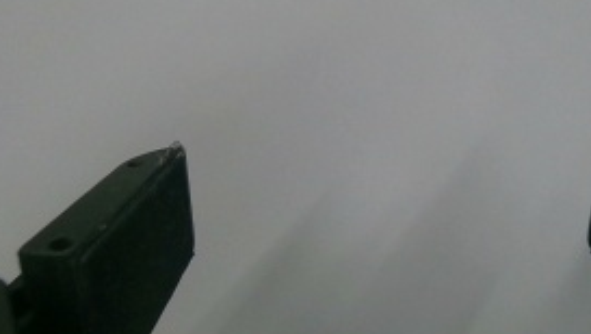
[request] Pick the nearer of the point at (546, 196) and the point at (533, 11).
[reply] The point at (546, 196).
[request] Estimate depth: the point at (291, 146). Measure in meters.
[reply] 0.149 metres.
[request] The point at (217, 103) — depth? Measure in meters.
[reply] 0.162 metres.
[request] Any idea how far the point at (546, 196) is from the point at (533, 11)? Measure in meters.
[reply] 0.071 metres.
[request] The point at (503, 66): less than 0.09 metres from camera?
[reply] No.
